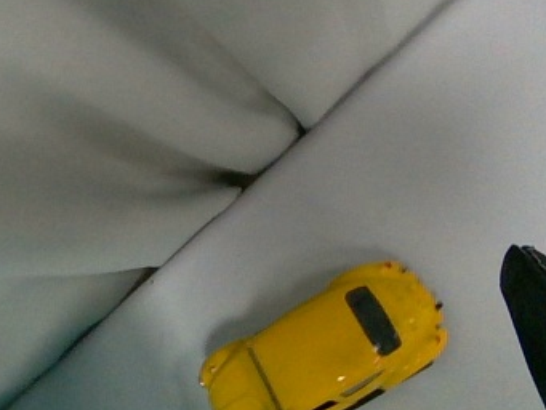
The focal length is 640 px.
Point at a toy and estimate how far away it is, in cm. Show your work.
Position in the image: (327, 359)
Endpoints: (295, 308), (353, 406)
Span in pixels = √((353 - 295)² + (406 - 308)²) = 114 px
Real span ≈ 4.2 cm
Distance = focal length × real span / span in pixels = 640 × 4.2 / 114 = 23.6 cm
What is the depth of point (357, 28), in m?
0.246
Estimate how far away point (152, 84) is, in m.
0.196
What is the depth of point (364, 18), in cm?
24.1
